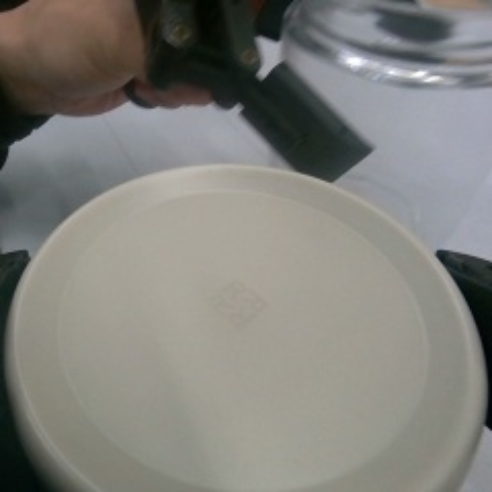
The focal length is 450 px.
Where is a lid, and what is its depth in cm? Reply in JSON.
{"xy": [247, 339], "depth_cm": 7.1}
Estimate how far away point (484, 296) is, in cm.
7.7
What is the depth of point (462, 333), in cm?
7.1
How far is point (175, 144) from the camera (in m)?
0.361
